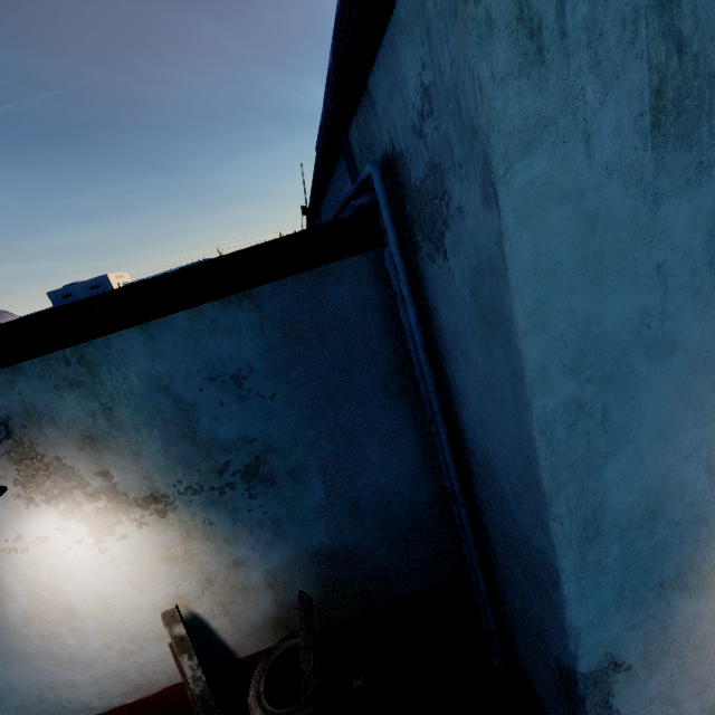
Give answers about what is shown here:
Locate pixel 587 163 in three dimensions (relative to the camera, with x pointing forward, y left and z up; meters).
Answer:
(1.05, -0.68, 0.57)

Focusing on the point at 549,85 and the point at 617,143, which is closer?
the point at 549,85

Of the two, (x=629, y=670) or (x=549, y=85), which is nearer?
(x=549, y=85)

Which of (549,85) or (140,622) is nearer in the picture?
(549,85)

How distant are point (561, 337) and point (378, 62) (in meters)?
1.41

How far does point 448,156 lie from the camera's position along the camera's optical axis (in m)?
1.24

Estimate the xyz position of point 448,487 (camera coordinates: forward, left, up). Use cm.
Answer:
(255, -65, -93)

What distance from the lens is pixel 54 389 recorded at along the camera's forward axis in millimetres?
2500

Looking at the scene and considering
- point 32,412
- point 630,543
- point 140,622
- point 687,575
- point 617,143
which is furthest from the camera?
point 140,622

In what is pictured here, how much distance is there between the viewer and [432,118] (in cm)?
126

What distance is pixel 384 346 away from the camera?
2.79 meters

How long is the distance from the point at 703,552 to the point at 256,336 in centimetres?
269

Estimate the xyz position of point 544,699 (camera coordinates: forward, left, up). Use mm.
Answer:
(2398, -1255, -2297)

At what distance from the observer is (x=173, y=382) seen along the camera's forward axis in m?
2.61

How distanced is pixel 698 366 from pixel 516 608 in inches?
74.8

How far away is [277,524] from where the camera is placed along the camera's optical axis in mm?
3051

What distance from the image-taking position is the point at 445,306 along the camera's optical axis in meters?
1.76

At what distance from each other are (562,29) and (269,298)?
204cm

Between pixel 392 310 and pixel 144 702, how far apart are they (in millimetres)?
4255

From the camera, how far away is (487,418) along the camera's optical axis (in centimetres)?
170

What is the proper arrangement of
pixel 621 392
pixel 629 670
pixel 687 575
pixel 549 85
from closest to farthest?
pixel 549 85
pixel 621 392
pixel 687 575
pixel 629 670

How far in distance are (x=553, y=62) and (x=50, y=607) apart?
4.60 meters

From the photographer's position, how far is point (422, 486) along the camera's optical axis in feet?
10.4
